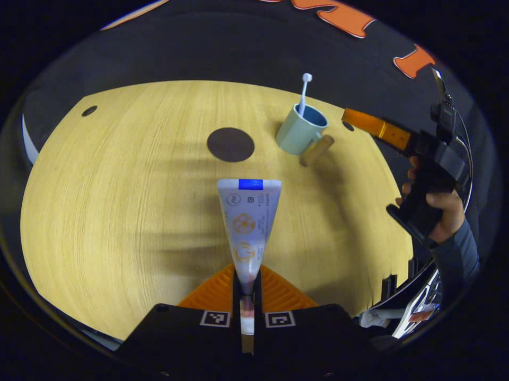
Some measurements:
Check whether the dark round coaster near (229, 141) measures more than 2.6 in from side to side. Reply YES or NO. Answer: YES.
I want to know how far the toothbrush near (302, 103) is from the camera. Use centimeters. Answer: 27.1 cm.
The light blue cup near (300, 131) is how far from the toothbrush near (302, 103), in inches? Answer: 2.6 in.
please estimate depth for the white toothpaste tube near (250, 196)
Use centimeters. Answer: 10.7 cm.
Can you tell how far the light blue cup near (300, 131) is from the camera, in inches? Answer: 11.1 in.
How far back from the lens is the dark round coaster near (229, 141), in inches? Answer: 12.4 in.
